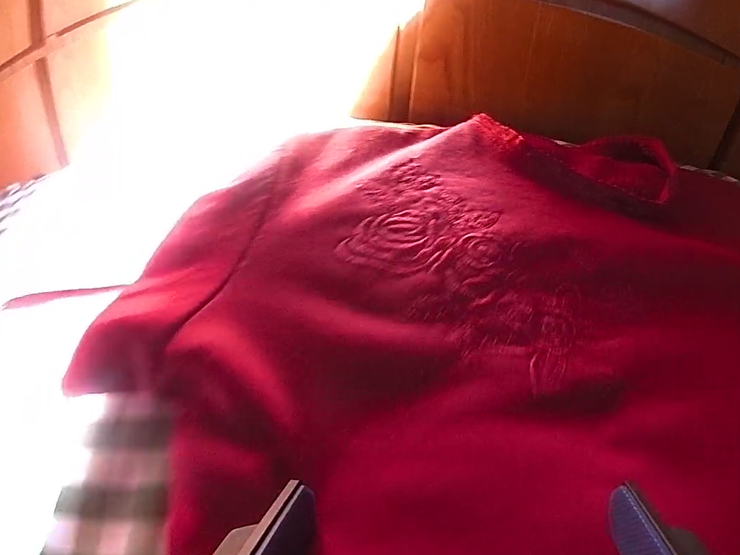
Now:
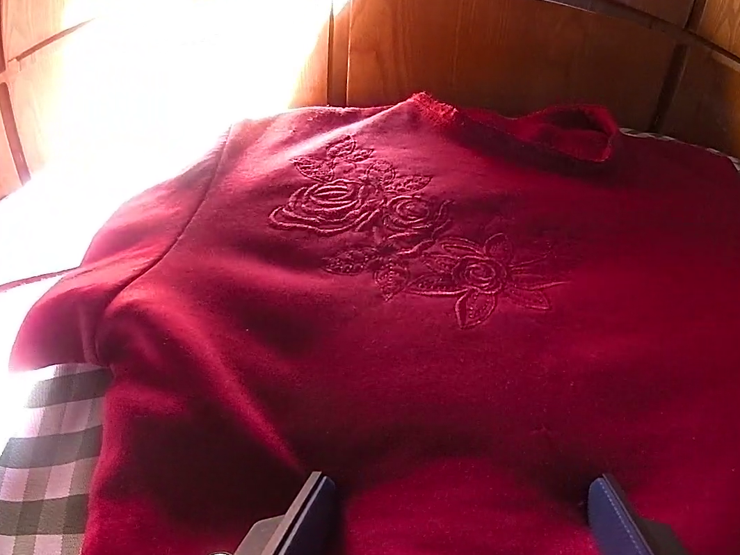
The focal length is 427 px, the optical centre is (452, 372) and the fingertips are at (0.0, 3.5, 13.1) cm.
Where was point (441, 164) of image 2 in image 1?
[508, 198]
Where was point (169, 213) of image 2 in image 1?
[228, 234]
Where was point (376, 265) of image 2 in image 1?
[451, 315]
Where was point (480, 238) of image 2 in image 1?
[550, 288]
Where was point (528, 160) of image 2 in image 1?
[590, 197]
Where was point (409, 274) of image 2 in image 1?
[485, 328]
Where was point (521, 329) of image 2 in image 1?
[583, 388]
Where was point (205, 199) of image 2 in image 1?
[266, 222]
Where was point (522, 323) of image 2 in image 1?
[586, 382]
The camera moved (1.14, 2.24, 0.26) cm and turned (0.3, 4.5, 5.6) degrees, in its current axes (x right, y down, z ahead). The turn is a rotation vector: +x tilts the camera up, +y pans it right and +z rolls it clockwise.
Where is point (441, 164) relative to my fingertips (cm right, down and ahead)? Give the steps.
Match in image 1: (508, 198)
Lens distortion: too large to triangulate
Estimated depth: about 19.1 cm
Right of the camera: about -0.5 cm
Down from the camera: about -10.1 cm
Offset = (right, down, depth) - fingertips = (-0.5, -10.1, 19.1) - (0.0, 3.5, 13.1) = (-0.5, -13.6, 6.0) cm
Would closing now pinch that exact spot? no
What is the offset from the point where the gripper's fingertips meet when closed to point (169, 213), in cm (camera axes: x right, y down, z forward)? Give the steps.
Match in image 1: (228, 234)
Lens distortion: too large to triangulate
Estimated depth: about 15.1 cm
Right of the camera: about -12.7 cm
Down from the camera: about -7.1 cm
Offset = (right, down, depth) - fingertips = (-12.7, -7.1, 15.1) - (0.0, 3.5, 13.1) = (-12.7, -10.6, 2.0) cm
Would closing now pinch that exact spot? no
